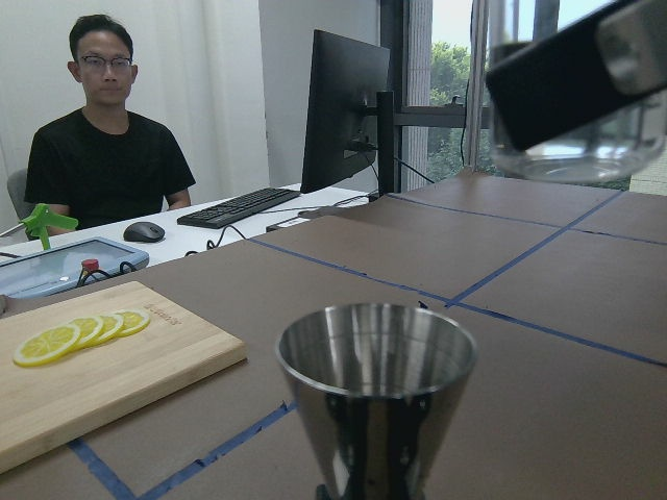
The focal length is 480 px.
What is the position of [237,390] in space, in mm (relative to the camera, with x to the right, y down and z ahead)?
(-84, 119, 419)

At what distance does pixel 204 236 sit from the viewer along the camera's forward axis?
3.984ft

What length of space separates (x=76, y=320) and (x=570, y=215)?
2.850ft

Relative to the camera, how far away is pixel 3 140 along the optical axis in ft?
7.055

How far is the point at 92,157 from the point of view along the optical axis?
5.040 ft

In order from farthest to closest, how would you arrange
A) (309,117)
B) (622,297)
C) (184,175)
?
1. (184,175)
2. (309,117)
3. (622,297)

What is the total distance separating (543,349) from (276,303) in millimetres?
298

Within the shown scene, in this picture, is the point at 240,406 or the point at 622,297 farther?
the point at 622,297

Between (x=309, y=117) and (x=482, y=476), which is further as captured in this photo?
(x=309, y=117)

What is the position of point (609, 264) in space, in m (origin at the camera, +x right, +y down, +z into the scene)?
(0.394, 0.016, 0.694)

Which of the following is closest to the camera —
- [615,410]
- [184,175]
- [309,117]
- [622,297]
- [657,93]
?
[657,93]

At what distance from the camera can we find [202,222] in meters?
1.293

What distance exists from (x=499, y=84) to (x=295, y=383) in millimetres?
134

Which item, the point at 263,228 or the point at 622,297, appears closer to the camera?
the point at 622,297

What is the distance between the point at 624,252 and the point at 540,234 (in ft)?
0.429

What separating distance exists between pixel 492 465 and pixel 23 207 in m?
1.647

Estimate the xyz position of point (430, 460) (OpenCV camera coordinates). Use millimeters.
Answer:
(40, 86, 201)

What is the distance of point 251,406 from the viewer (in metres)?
0.396

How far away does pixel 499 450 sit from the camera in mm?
345

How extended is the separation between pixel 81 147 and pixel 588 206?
1.437 meters

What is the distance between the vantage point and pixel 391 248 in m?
0.776

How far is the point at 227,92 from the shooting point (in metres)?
2.510

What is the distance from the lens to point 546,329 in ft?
1.681
